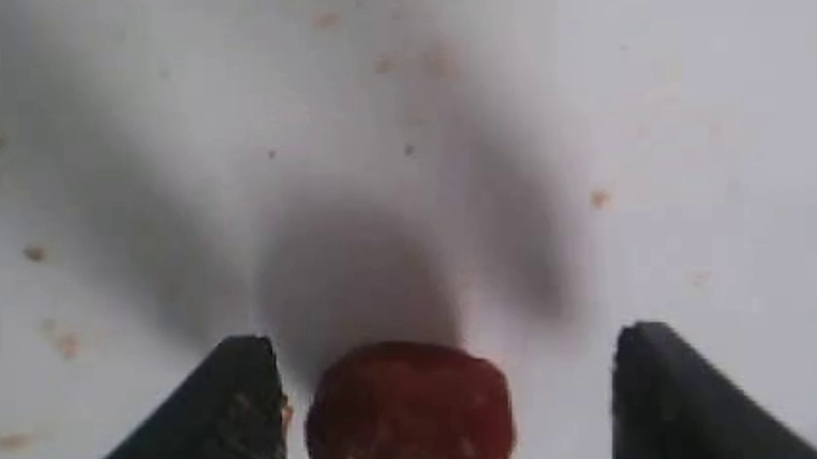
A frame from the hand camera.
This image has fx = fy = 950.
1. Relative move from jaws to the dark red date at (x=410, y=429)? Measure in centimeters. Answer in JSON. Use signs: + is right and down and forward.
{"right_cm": -0.4, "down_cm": 0.0, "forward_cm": -0.5}
